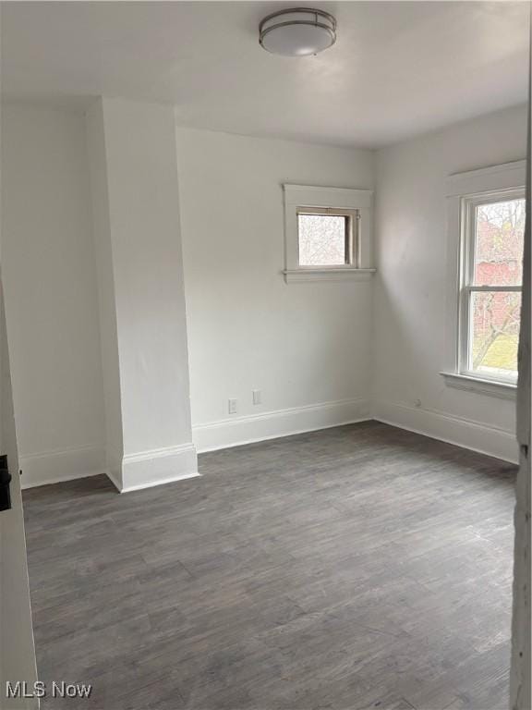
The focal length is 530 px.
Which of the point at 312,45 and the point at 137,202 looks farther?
the point at 137,202

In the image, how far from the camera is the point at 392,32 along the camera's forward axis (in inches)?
97.7

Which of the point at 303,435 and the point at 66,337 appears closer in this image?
the point at 66,337

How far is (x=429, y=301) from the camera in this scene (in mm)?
4629

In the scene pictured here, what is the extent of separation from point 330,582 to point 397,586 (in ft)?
1.02

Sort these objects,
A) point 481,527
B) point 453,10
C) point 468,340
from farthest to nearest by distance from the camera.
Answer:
point 468,340
point 481,527
point 453,10

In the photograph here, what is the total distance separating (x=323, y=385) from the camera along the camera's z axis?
16.6 feet

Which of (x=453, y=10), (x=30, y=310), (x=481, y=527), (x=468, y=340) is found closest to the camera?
(x=453, y=10)

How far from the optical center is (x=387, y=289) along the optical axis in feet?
16.6

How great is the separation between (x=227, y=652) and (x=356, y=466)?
7.08 ft

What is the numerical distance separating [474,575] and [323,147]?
12.1 feet

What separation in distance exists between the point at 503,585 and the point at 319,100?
2.99 m

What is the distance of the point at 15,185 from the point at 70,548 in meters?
2.35

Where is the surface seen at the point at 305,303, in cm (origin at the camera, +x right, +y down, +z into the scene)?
(36, -47, 484)

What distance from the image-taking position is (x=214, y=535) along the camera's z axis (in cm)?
300

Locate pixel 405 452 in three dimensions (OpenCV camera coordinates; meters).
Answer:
(1.13, 0.79, 4.30)

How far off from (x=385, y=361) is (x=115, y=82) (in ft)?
10.9

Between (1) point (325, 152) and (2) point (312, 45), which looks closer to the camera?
(2) point (312, 45)

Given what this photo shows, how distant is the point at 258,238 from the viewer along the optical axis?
178 inches

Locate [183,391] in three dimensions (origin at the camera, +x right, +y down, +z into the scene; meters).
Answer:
(-0.59, 0.26, 3.82)

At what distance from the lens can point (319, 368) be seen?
5.01 metres

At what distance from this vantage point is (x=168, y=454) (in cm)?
379

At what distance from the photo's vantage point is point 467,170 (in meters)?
4.12
